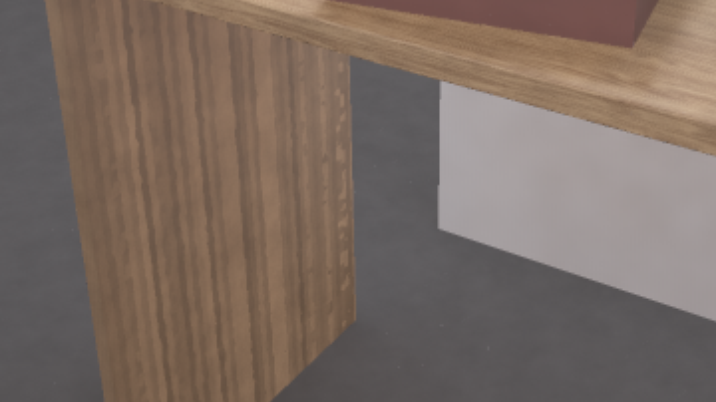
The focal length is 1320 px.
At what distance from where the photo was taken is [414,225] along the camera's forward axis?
7.971ft

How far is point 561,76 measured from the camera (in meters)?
1.12

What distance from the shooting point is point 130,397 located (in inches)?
67.77

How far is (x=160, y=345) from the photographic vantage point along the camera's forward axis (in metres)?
1.74
